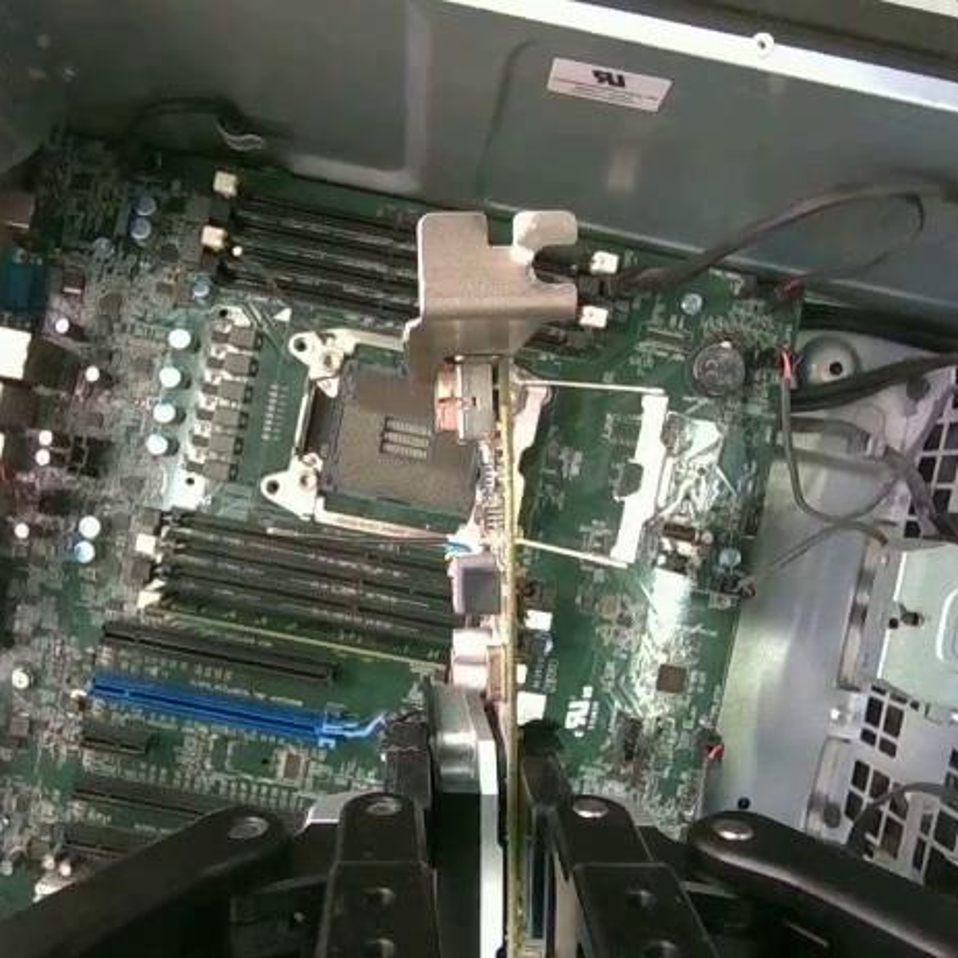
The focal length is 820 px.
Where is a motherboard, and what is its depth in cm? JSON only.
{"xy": [245, 512], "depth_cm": 31.6}
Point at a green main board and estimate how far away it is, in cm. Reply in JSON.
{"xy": [636, 723], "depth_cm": 31.9}
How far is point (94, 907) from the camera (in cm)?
9.0
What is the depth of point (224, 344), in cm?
31.4
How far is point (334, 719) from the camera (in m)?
0.315
